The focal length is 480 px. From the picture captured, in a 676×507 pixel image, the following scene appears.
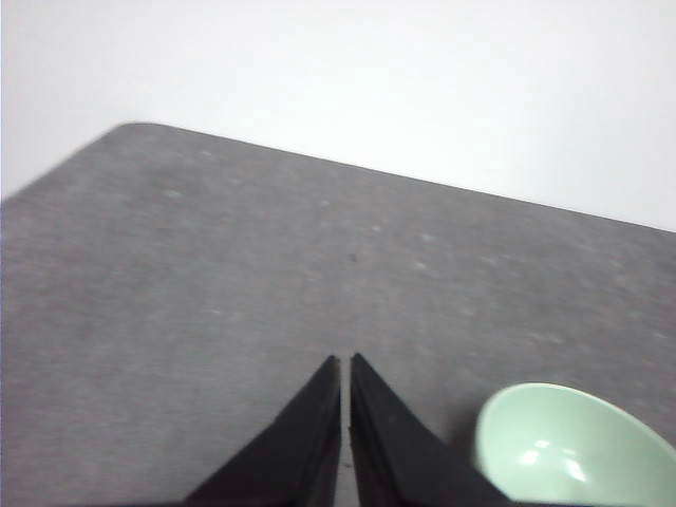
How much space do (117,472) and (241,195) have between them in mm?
367

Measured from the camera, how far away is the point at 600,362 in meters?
0.450

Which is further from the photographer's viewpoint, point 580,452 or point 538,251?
point 538,251

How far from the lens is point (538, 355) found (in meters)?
0.437

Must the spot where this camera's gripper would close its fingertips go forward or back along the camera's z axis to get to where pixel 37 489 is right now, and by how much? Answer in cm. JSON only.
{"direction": "forward", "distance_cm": 12.3}

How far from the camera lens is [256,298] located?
0.417 meters

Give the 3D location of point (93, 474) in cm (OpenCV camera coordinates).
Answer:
(-13.6, 11.9, 26.0)

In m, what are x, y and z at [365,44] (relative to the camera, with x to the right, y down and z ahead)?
(0.027, -0.286, 0.658)

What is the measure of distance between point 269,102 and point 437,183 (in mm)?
286

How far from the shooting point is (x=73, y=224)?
0.452 meters

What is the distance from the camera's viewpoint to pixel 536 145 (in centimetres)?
73.4

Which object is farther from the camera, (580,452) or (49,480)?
(580,452)

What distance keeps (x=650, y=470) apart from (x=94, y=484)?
1.061 feet

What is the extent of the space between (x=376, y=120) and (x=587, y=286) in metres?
0.366

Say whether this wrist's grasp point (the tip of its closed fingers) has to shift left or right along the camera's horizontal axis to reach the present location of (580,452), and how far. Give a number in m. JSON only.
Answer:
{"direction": "right", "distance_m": 0.153}

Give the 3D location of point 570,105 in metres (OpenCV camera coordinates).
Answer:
(0.327, -0.217, 0.703)

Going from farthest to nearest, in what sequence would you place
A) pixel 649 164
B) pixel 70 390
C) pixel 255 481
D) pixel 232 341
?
1. pixel 649 164
2. pixel 232 341
3. pixel 70 390
4. pixel 255 481

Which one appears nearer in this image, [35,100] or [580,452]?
[580,452]

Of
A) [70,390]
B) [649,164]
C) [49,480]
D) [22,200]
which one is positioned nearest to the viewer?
[49,480]

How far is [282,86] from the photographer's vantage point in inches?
26.93

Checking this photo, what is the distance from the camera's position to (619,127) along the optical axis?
2.360ft

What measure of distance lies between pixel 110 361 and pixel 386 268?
10.96 inches

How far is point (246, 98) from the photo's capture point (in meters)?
0.692

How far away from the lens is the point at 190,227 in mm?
492

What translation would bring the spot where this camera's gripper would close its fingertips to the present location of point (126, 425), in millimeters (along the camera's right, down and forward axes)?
(-133, 73, 166)

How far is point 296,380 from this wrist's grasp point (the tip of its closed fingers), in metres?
0.235

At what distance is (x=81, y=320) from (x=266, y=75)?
44.9 cm
